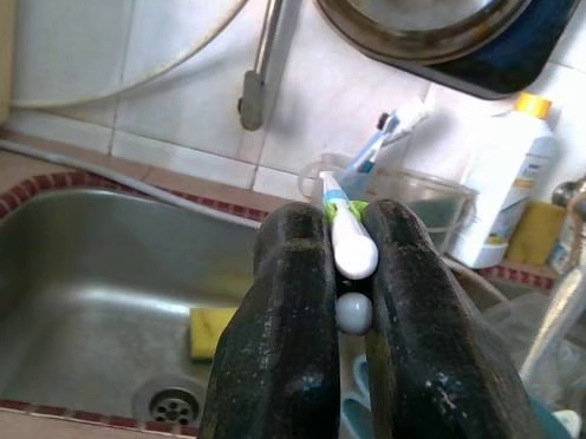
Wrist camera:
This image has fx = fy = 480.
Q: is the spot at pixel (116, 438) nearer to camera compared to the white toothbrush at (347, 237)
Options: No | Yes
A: No
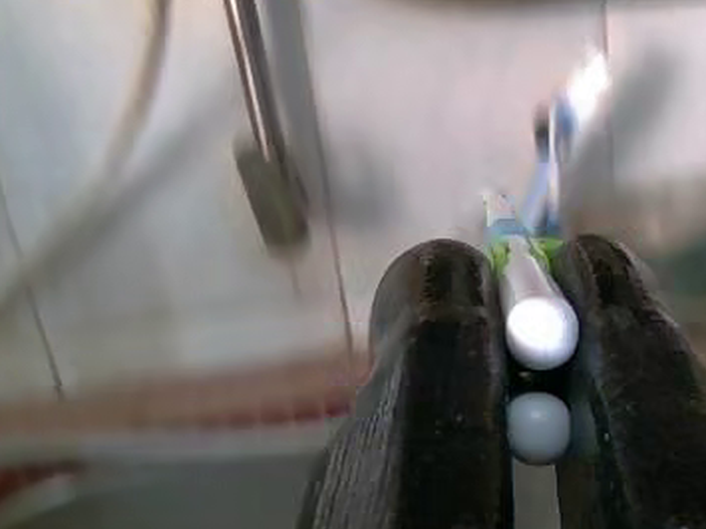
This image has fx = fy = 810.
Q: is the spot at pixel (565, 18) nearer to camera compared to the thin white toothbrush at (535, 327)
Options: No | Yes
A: No
